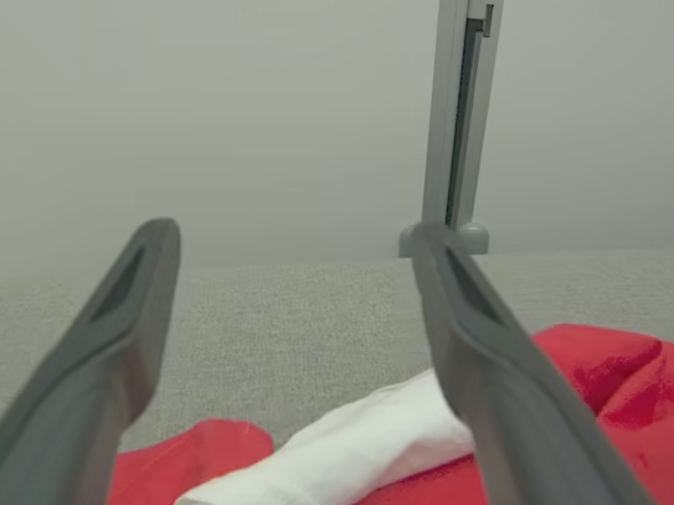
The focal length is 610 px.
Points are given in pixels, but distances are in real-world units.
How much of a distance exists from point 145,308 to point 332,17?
1.987 ft

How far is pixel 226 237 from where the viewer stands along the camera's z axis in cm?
75.9

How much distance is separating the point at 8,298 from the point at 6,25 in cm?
36.4

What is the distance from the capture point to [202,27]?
628 mm

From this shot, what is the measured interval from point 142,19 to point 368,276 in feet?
1.301

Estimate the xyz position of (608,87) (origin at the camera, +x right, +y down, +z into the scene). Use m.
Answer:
(0.308, -0.188, 0.684)

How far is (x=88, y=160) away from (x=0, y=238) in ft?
0.546

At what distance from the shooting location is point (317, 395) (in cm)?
31.6

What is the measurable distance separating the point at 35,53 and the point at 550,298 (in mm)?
578

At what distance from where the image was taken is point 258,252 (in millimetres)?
769

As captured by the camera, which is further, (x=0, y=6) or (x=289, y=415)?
(x=0, y=6)

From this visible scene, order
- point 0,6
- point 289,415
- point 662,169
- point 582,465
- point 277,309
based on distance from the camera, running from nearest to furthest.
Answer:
point 582,465
point 289,415
point 277,309
point 0,6
point 662,169

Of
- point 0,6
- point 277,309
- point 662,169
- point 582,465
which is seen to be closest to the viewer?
point 582,465

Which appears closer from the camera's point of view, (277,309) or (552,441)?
(552,441)

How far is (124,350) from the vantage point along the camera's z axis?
0.076m

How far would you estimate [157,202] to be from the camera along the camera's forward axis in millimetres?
728

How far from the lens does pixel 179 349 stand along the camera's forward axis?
353 mm

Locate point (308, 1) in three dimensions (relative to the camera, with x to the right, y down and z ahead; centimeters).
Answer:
(-3.0, -26.5, 62.0)

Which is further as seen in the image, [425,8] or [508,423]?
[425,8]

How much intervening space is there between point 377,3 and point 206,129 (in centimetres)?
23.8

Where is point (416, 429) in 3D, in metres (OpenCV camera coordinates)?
(0.027, 0.060, 0.213)

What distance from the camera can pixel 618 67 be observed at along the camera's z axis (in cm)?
67.2

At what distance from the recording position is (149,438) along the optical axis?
0.291 metres
